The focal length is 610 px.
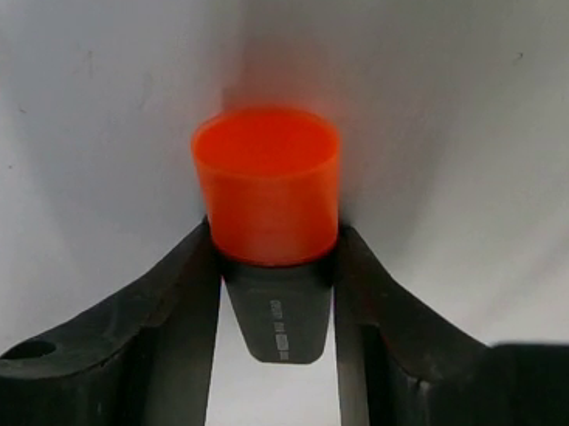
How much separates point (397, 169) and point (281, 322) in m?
0.051

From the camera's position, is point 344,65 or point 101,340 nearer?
point 101,340

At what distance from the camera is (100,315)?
9.2 cm

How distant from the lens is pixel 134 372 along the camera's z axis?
0.273ft

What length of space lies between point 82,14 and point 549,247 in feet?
0.385

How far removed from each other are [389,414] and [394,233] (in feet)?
0.250

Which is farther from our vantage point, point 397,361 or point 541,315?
point 541,315

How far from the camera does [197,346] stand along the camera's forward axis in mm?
131

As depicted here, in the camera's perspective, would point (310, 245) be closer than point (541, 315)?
Yes

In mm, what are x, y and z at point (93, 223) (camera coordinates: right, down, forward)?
(-46, 2, 148)

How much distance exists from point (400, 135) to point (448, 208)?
28mm

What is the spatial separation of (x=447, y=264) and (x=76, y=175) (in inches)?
3.64

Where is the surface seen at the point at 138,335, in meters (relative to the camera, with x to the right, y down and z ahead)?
(-0.020, 0.017, 0.085)

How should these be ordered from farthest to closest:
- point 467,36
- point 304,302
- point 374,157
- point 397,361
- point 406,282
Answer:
point 406,282 > point 304,302 > point 374,157 > point 467,36 > point 397,361

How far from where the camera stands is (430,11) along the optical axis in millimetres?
91

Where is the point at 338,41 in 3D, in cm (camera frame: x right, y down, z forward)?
(0.9, -2.8, 9.7)

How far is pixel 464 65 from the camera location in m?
0.100

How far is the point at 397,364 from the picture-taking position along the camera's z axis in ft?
0.224

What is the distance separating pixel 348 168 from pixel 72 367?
2.87 inches

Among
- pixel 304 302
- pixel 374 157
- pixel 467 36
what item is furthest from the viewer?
pixel 304 302

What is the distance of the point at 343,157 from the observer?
12.2cm

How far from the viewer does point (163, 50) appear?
0.100m

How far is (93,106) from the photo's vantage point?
112mm
